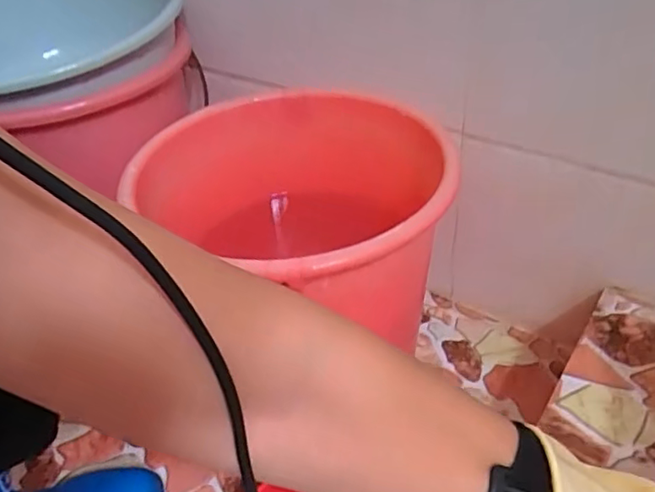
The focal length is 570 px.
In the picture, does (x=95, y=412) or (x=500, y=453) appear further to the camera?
(x=500, y=453)

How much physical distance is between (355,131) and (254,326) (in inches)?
17.76

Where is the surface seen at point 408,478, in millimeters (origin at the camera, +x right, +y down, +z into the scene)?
(36, 102, 250)

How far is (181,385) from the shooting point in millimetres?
215

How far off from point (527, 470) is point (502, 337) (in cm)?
53.2

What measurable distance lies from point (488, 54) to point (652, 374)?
0.361 meters

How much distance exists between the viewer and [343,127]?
0.658 meters

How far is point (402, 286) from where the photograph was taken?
1.967 feet

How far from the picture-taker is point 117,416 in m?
0.217

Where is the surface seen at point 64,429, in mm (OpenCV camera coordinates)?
(-317, 222, 710)

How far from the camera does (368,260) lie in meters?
0.477

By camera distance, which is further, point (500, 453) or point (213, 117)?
point (213, 117)

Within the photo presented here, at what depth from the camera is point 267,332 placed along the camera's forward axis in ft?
0.789

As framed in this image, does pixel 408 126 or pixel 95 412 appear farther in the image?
pixel 408 126

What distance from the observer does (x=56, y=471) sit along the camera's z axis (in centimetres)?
69.3

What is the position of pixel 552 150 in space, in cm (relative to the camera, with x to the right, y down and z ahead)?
(24.7, -10.5, 61.2)

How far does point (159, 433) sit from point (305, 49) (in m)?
0.654

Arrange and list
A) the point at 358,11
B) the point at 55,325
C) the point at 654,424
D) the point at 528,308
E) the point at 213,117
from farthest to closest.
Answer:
1. the point at 528,308
2. the point at 213,117
3. the point at 358,11
4. the point at 654,424
5. the point at 55,325

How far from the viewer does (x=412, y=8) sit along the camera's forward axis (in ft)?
1.705

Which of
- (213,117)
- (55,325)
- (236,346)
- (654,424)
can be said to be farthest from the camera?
(213,117)

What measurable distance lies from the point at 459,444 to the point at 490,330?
1.852ft

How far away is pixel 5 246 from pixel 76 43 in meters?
0.679

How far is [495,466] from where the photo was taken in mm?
261
